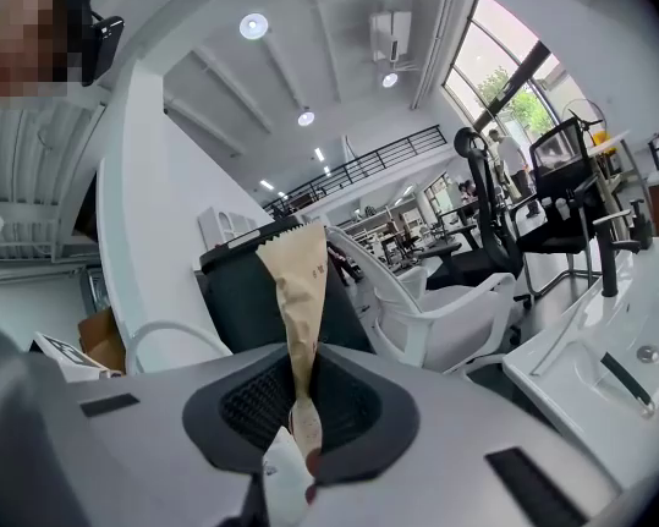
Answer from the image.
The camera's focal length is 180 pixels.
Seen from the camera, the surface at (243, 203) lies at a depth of 307.0 cm.
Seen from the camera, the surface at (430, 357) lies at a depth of 47.6 cm.
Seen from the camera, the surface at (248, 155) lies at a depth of 507.8 cm.
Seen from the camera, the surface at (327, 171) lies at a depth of 581.4 cm.
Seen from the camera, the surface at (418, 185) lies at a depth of 565.7 cm.
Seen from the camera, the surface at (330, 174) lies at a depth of 562.6 cm.
